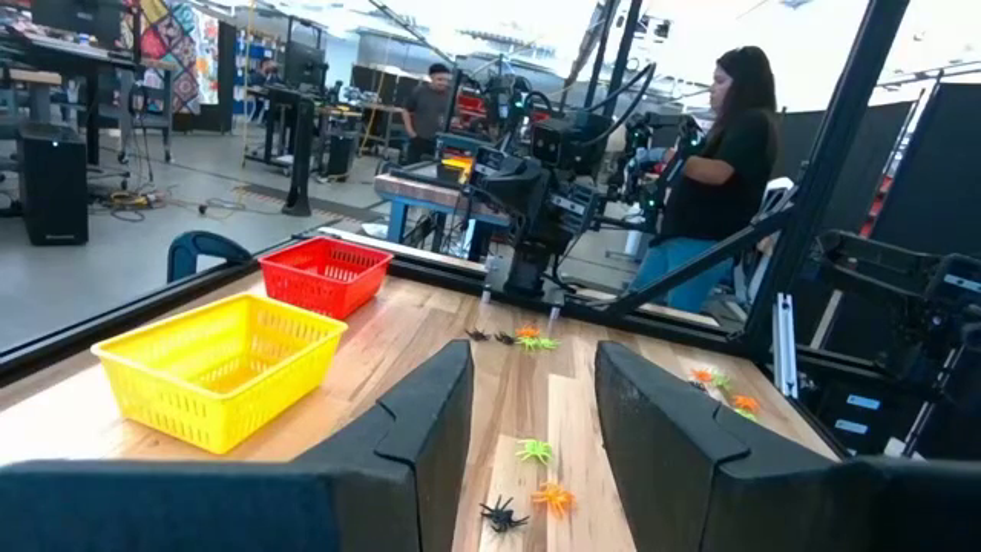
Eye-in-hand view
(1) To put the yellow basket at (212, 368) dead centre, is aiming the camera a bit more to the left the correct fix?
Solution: yes
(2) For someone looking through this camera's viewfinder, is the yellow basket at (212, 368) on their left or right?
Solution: left
